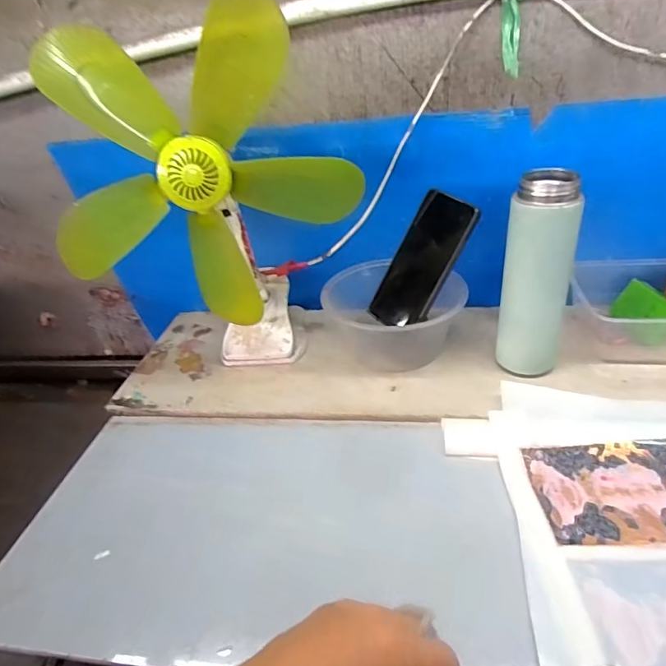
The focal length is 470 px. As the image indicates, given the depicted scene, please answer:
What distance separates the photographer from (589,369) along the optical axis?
0.526 meters

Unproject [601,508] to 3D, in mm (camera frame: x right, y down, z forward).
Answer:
(221, 144, 392)

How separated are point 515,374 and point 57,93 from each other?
52.2 centimetres

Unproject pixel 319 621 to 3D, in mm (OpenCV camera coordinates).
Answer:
(-7, 155, 257)

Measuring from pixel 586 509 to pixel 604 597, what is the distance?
73 mm

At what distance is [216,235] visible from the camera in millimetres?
473

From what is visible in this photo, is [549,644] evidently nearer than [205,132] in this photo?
Yes

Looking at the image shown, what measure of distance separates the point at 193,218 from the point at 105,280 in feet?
0.997

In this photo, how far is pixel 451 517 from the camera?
0.401 metres

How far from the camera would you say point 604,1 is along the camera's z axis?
447mm

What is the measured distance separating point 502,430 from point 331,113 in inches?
15.27

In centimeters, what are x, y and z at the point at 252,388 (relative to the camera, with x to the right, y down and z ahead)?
(-9.3, 6.4, 54.7)

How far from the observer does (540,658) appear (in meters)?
0.305

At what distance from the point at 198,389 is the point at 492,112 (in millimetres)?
456

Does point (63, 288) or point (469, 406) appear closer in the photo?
point (469, 406)

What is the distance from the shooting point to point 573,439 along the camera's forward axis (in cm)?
44.3

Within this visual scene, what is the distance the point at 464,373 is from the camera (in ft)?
1.759

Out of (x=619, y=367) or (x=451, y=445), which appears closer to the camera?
(x=451, y=445)

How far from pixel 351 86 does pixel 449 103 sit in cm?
10.9

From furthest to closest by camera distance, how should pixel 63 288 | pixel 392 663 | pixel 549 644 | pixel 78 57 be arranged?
pixel 63 288, pixel 78 57, pixel 549 644, pixel 392 663

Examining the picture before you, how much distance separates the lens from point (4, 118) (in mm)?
569

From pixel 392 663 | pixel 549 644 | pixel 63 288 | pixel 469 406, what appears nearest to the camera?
pixel 392 663

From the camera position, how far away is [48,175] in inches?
24.70
